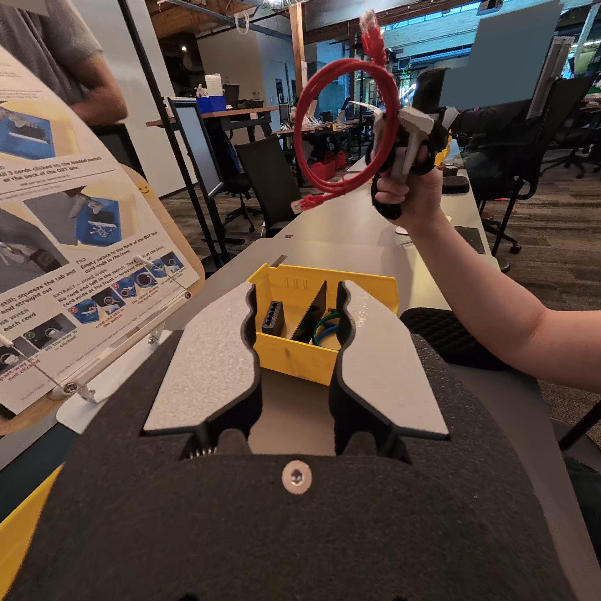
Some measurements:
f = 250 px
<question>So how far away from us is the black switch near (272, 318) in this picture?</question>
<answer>48.5 centimeters.</answer>
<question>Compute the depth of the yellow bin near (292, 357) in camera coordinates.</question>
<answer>39.4 centimeters.</answer>
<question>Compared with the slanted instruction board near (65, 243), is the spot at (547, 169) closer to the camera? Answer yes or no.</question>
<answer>No.</answer>
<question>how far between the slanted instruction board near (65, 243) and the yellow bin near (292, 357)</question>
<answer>33.6 centimeters.</answer>
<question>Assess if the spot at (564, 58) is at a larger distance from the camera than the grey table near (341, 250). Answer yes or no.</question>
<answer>Yes.</answer>
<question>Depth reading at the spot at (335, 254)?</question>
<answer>79.7 centimeters.</answer>
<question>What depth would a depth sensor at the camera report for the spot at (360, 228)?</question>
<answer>101.1 centimeters.</answer>
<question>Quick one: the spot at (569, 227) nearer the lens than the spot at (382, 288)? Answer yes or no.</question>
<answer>No.</answer>
